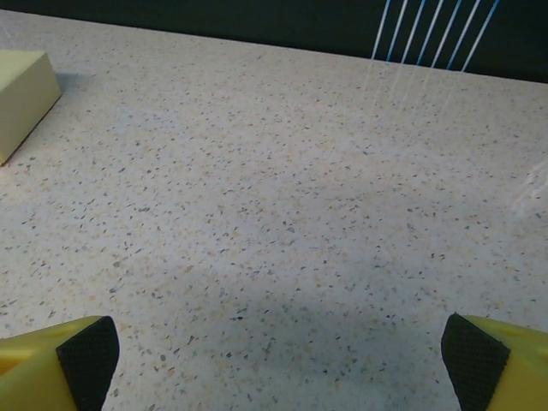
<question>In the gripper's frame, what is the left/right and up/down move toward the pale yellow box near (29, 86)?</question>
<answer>Adjust 20.1 centimetres to the left and 4.3 centimetres up.</answer>
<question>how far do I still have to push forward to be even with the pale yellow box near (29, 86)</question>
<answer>21.5 centimetres in the pointing direction.</answer>
